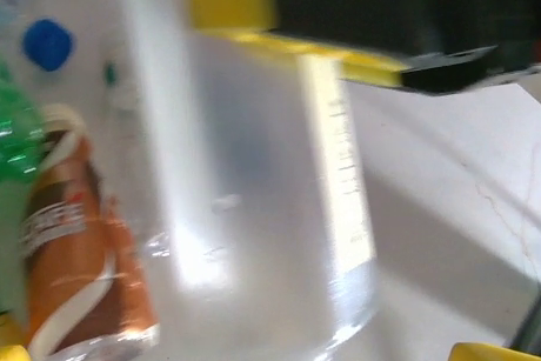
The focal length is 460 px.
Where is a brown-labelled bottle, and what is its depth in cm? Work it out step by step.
Pixel: (78, 268)
Edges: (24, 255), (125, 224)
Size in the image = √((125 - 24)² + (255 - 224)²) = 106 px
True size ≈ 5.1 cm
Depth = focal length × true size / size in the image = 460 × 5.1 / 106 = 22.1 cm
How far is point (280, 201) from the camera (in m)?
0.131
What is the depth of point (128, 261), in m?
0.228
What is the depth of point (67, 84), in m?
0.335
